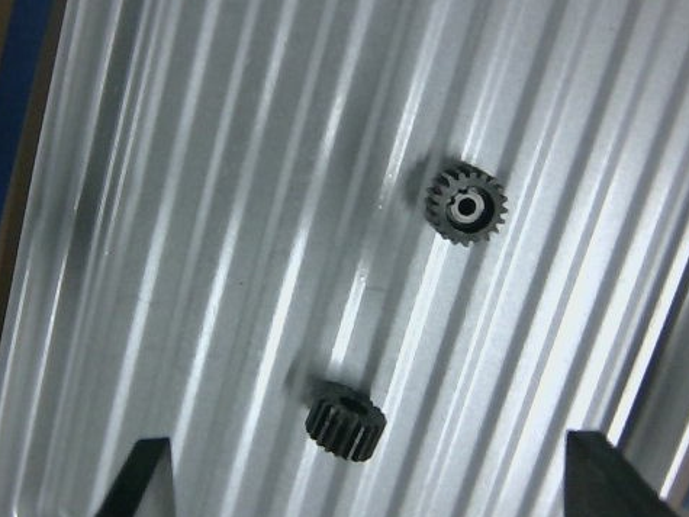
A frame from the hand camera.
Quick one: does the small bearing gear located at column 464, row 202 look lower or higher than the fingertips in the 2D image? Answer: Higher
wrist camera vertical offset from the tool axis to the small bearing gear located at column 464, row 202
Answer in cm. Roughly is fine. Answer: 6 cm up
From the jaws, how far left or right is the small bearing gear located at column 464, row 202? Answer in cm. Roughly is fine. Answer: 3 cm right
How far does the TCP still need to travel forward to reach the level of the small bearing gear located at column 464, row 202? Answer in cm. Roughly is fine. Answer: Around 4 cm
